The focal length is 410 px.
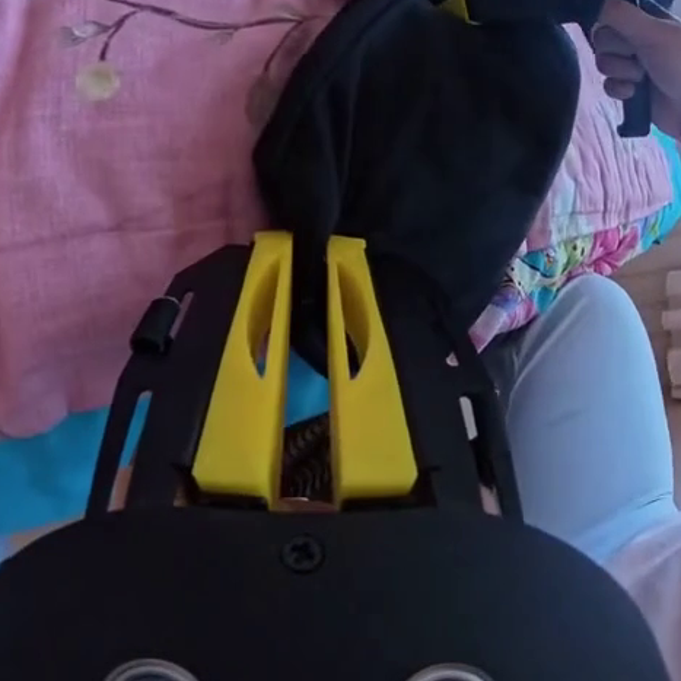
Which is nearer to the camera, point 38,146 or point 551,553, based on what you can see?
point 551,553

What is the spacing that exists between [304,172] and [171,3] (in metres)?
0.10

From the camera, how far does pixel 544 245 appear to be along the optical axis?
296 millimetres

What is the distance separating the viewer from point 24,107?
0.10 metres

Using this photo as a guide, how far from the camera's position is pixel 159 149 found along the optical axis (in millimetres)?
127

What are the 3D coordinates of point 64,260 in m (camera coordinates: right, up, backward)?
(-0.091, 0.022, -0.115)

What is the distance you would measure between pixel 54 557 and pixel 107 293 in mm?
98

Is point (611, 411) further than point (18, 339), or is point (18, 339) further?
point (611, 411)

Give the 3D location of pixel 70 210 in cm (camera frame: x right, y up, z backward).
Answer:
(-9.1, 3.9, -11.4)

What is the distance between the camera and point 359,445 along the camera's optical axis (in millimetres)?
73

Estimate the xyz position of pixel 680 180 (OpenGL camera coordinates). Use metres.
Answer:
(0.797, 0.309, -0.712)

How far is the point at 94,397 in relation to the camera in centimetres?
13.3

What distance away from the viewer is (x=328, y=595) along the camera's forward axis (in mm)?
51

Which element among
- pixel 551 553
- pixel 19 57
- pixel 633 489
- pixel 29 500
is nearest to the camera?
pixel 551 553

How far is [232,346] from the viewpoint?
0.09 metres

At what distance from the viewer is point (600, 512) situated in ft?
0.88

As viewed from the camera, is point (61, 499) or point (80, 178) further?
point (61, 499)

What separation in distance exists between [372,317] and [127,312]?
89 mm

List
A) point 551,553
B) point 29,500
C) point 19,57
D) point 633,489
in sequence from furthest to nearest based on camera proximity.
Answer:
point 633,489
point 29,500
point 19,57
point 551,553

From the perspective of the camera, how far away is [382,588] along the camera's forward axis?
52 mm

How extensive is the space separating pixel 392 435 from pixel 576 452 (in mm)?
302

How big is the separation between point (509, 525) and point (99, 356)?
13.1cm

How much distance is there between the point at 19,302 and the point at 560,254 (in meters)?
0.39
